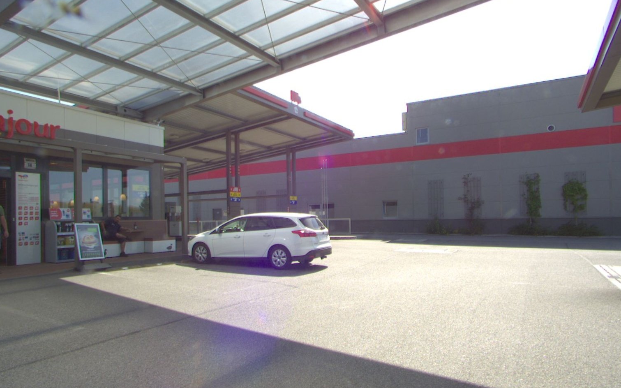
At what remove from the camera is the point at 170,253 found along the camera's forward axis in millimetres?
13314

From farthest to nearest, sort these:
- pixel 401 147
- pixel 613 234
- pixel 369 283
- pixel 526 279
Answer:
pixel 401 147, pixel 613 234, pixel 526 279, pixel 369 283

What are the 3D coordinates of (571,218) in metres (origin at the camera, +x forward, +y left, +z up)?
(24.87, -15.50, -1.46)

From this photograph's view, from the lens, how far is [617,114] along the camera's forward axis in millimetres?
24113

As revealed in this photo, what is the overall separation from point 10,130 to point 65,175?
9210 millimetres

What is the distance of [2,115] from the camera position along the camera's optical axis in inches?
396

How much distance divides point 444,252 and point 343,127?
445 inches

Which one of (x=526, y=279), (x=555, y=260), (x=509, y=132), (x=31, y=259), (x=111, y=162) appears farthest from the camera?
(x=509, y=132)

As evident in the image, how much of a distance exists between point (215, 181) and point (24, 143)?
2820 centimetres

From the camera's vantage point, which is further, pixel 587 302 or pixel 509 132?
pixel 509 132

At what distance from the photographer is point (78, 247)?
383 inches

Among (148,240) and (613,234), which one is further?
(613,234)

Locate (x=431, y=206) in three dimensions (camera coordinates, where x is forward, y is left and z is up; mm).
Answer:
(28783, -8456, -900)

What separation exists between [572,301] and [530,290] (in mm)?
1052

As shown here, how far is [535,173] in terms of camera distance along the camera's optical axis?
25.9m

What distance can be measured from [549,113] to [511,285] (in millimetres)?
20955

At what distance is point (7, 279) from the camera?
8236 mm

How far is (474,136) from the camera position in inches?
1089

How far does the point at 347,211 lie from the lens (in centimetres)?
3184

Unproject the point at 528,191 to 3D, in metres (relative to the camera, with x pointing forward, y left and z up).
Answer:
(26.00, -13.61, 0.12)

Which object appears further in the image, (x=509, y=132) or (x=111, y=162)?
(x=509, y=132)

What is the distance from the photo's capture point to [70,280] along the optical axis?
27.5 ft

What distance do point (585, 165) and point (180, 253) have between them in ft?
78.2
